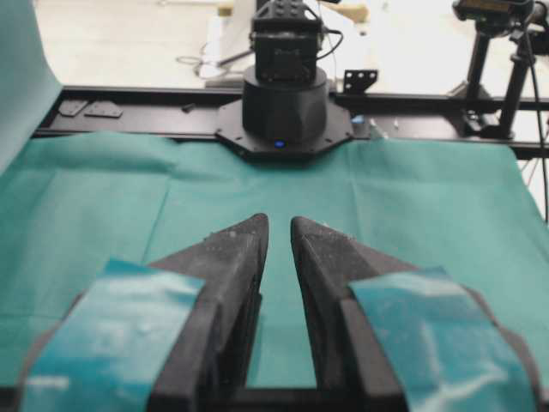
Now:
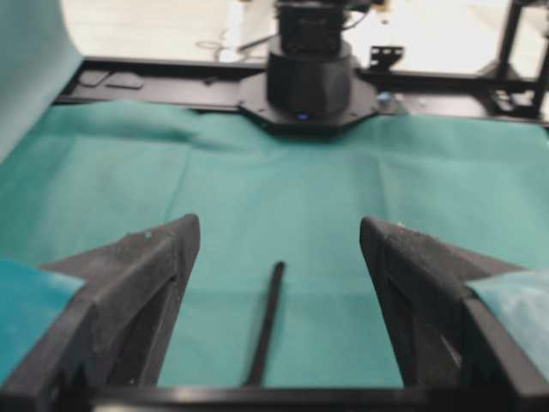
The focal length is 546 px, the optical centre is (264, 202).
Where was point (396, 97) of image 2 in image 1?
[370, 121]
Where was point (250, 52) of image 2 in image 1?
[230, 67]
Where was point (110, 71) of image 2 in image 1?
[89, 100]
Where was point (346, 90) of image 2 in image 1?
[321, 117]
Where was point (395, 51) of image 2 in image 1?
[370, 75]
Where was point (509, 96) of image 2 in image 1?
[480, 116]
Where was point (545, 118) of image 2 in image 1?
[515, 138]
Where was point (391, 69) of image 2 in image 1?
[366, 91]
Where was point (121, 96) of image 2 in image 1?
[100, 127]
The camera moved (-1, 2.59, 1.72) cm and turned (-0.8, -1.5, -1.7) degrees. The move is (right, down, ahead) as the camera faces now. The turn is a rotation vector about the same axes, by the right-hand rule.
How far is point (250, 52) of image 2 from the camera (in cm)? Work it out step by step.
Same point in image 1: (230, 67)
Lens distortion: small
Without the rotation = (230, 67) rotated by (0.8, 1.5, 1.7) degrees = (248, 58)
Shift in y = 58 - 52 = 6 px, too small to triangulate
Depth by eye ~ 281.0 cm
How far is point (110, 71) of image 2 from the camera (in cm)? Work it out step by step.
Same point in image 1: (89, 100)
Lens distortion: small
Without the rotation = (89, 100) rotated by (0.8, 1.5, 1.7) degrees = (107, 88)
Shift in y = 88 - 71 = 17 px
Pixels from centre = 88 - 202 = -114 px
Depth = (focal length * move down - pixels from centre * move ahead) / shift = (546 * 2.59 - (-114) * 1.72) / 17 = (1414.14 - (-196.08)) / 17 = 1610.22 / 17 = 94.7 cm
